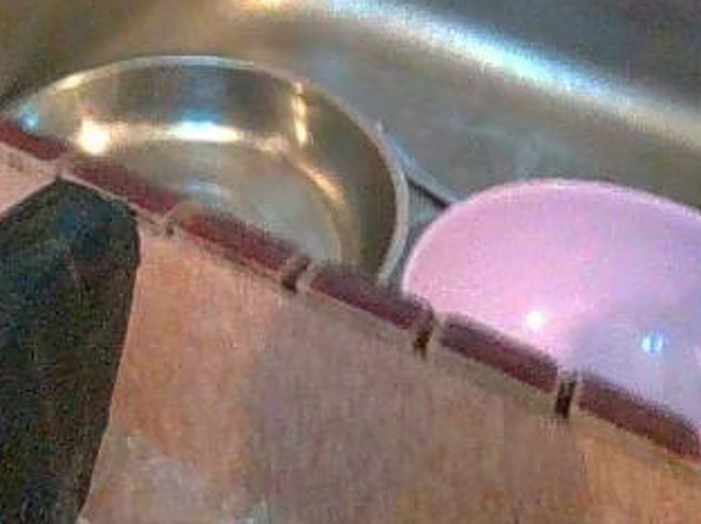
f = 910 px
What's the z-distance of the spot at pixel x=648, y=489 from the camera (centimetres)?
11.3 centimetres
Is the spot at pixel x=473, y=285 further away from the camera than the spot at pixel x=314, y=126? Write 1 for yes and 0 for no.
0
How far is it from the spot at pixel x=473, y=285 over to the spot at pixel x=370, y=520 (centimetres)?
18.6 centimetres
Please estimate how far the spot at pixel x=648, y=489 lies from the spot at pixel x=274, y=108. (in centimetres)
25.2 centimetres
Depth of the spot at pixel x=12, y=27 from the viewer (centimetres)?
31.1 centimetres
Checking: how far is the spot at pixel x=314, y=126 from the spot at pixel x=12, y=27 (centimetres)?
11.4 centimetres
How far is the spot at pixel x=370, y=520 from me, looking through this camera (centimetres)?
10.4 centimetres
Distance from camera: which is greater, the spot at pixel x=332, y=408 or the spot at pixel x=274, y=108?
the spot at pixel x=274, y=108
